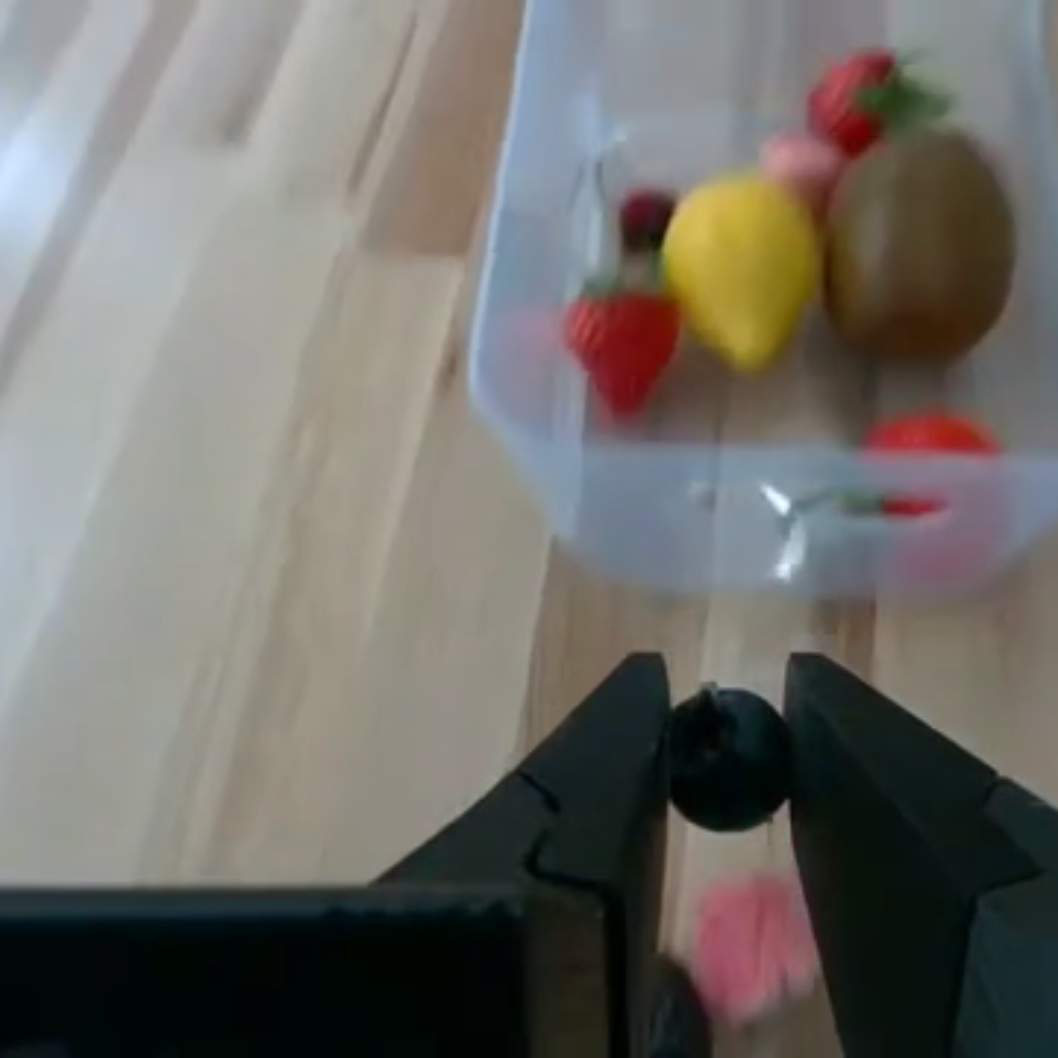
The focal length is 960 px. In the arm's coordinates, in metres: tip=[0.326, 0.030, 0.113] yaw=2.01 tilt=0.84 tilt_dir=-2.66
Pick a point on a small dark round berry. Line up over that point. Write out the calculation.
Small dark round berry: at (730, 759)
Where the gripper would land: (731, 875)
Offset right in the image ≈ -0.002 m
Offset up in the image ≈ -0.009 m, ignoring height (the point only appears above the landing spot because of the viewpoint)
Image right, in the arm's axes = (cos(yaw), sin(yaw)) = (cos(2.01), sin(2.01)) = (-0.425, 0.905)
Image up, in the arm's axes = (-sin(yaw), cos(yaw)) = (-0.905, -0.425)
Move = offset right * image right + offset up * image up = -0.002 * (-0.425, 0.905) + (-0.009) * (-0.905, -0.425) = (0.009, 0.002) m
Goal = tip + move = (0.326, 0.030) + (0.009, 0.002) = (0.335, 0.032) m
Length of the move = sqrt(0.009^2 + 0.002^2) = 0.009 m
Lined up before moving (within 0.02 m)? 0.009 < 0.02, so yes
